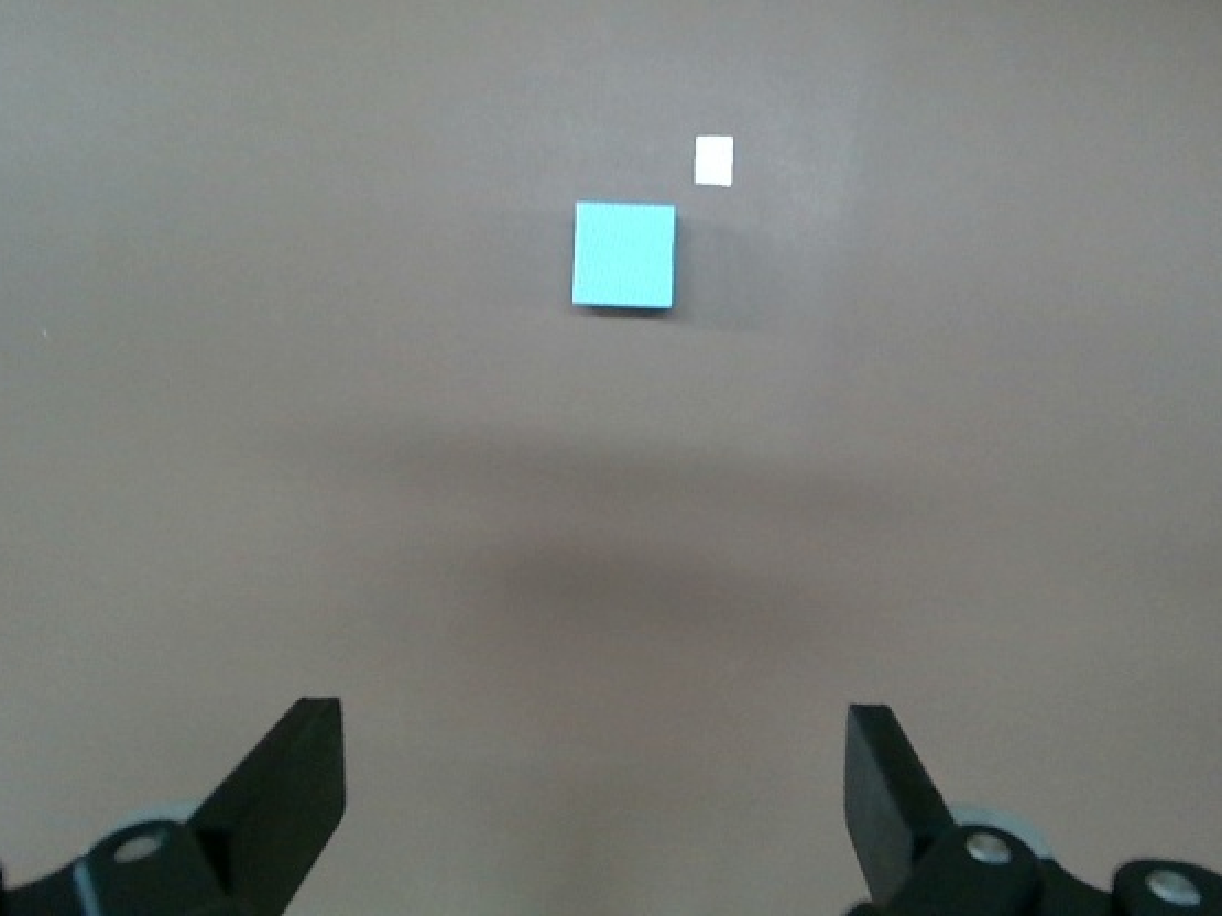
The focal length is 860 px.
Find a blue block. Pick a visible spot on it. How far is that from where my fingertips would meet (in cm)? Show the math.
Where the fingertips would meet: pixel (598, 719), depth: about 16.4 cm
Blue block: pixel (624, 267), depth: about 53.2 cm
Ahead = object depth - fingertip depth = 53.2 - 16.4 = 36.8 cm
Right of the fingertips: about -0.7 cm
Down from the fingertips: about -14.3 cm
Distance = sqrt(ahead^2 + right^2 + down^2) = sqrt(36.8^2 + (-0.7)^2 + (-14.3)^2) = 39.5 cm
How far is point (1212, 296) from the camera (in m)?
0.565
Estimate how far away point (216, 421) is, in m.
0.596
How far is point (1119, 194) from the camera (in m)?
0.558
